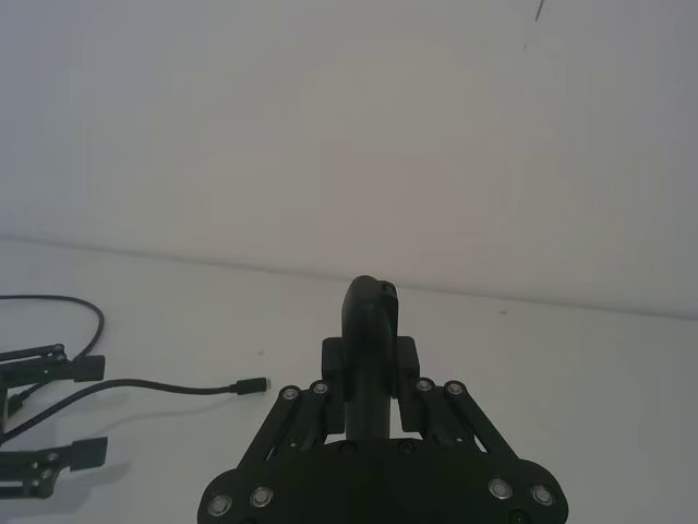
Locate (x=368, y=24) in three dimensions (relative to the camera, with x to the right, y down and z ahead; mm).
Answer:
(19, -243, 439)

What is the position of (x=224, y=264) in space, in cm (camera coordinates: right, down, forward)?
(-17.2, 0.5, 59.3)

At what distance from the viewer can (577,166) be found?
0.458 meters

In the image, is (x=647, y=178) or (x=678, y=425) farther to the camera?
(x=647, y=178)

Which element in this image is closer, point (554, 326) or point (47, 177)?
point (554, 326)

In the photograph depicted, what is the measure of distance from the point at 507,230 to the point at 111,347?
0.441m

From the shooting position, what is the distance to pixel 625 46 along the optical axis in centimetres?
40.6

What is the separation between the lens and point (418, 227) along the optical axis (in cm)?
52.0

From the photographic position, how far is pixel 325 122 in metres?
0.489

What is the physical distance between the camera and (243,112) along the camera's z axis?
1.646 ft

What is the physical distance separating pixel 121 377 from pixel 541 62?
1.636 ft

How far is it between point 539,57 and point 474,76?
63 millimetres

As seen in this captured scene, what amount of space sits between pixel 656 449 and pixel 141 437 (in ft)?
1.277

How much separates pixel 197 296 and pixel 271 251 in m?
0.112

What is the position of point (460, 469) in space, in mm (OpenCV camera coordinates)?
(27, 50, 103)

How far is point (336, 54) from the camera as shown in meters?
0.456

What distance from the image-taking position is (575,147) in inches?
17.76

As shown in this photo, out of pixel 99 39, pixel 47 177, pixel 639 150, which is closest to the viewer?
pixel 639 150

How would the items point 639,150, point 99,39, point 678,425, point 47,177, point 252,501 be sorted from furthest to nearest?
1. point 47,177
2. point 99,39
3. point 639,150
4. point 678,425
5. point 252,501

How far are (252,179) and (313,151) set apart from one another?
88mm

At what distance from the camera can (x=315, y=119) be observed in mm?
489

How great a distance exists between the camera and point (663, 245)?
0.475 metres

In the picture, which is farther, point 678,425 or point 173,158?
point 173,158
